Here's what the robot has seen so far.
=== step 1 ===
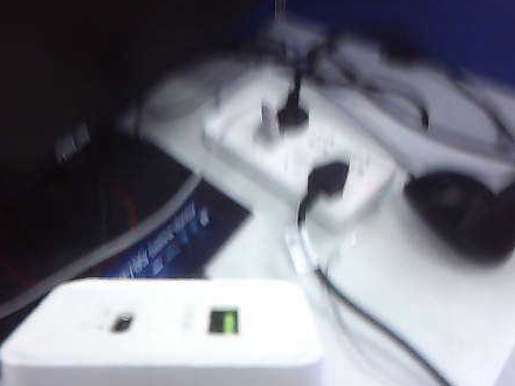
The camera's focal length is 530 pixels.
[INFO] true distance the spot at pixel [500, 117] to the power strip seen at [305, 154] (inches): 12.1
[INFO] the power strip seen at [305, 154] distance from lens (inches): 20.1
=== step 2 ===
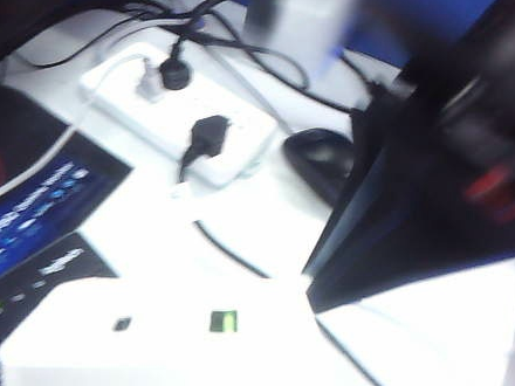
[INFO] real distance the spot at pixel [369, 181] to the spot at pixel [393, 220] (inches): 0.9
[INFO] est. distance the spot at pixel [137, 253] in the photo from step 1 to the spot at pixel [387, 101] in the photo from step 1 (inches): 15.8
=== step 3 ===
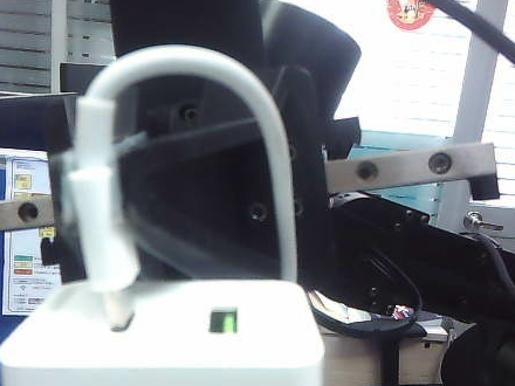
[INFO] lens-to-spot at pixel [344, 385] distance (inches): 63.6
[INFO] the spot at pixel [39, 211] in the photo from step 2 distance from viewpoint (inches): 16.7
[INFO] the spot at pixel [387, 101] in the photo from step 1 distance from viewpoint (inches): 27.4
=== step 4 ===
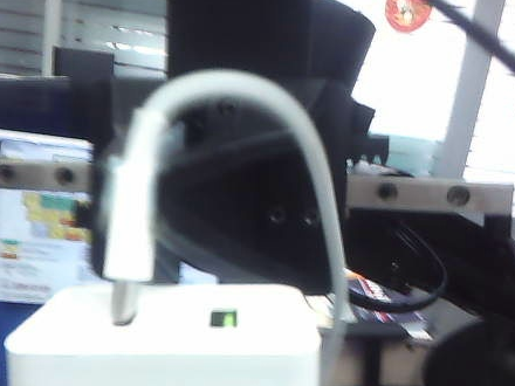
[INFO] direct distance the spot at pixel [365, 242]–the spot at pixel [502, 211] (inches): 4.8
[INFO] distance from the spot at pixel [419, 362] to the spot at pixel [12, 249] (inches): 52.5
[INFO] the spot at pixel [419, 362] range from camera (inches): 64.3
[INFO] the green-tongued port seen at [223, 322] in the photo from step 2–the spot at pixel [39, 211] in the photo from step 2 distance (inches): 15.2
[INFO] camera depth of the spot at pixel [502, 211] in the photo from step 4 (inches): 6.3
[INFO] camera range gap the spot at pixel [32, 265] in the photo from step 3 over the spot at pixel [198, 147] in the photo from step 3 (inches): 22.5
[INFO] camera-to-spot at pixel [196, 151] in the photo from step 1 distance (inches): 21.9
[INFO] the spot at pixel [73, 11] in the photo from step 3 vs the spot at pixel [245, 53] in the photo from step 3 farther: spot at pixel [73, 11] in the photo from step 3
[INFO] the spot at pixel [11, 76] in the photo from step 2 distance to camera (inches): 21.1
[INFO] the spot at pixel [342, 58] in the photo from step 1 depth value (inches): 30.2
